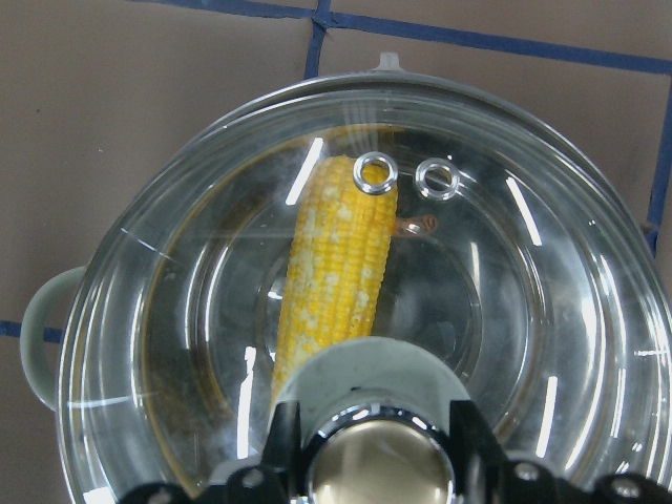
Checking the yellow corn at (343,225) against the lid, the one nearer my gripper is the yellow corn.
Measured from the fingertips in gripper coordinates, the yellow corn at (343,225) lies 10 mm to the left, 65 mm up and 74 mm forward.
